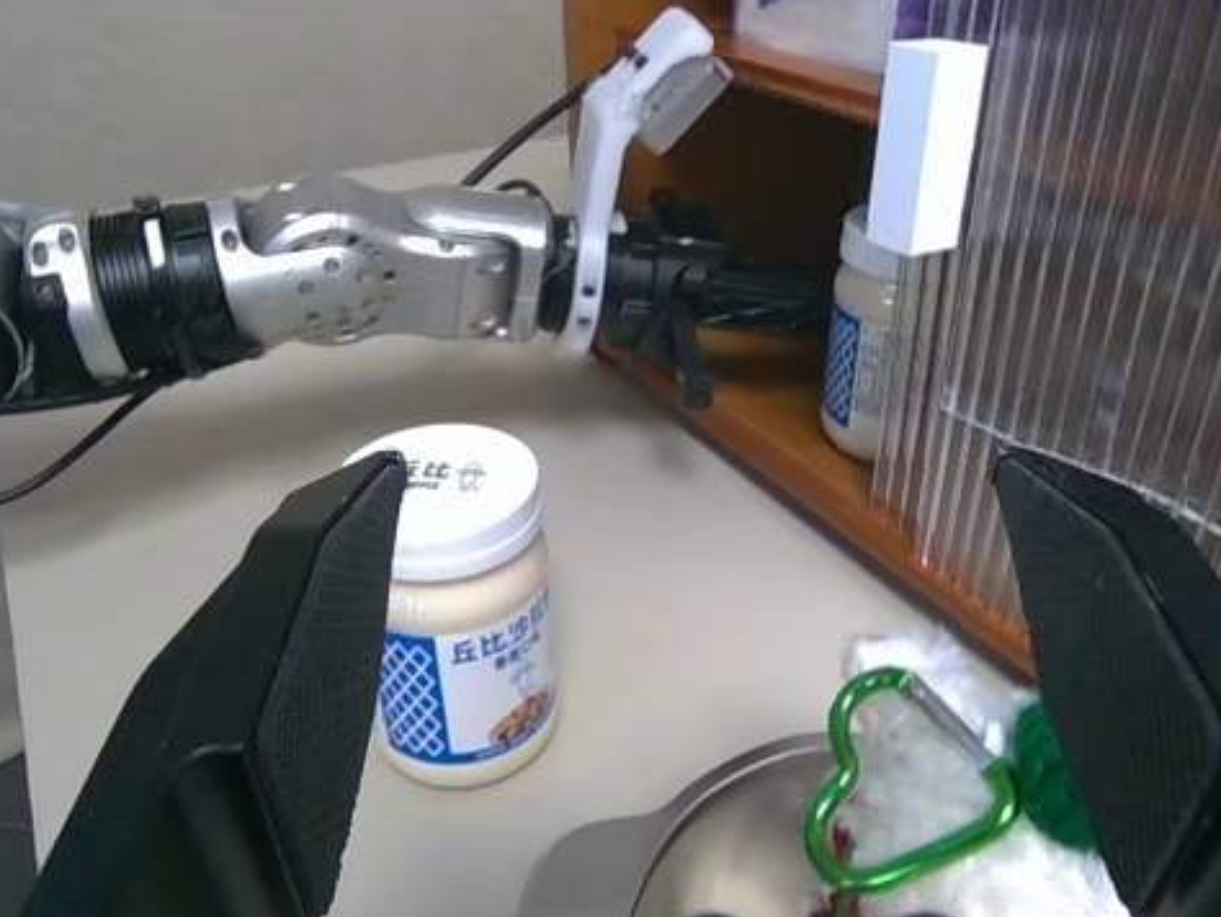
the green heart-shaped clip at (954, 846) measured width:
1.6 inches.
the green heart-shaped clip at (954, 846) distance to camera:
7.6 inches.
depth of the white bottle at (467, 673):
10.8 inches.
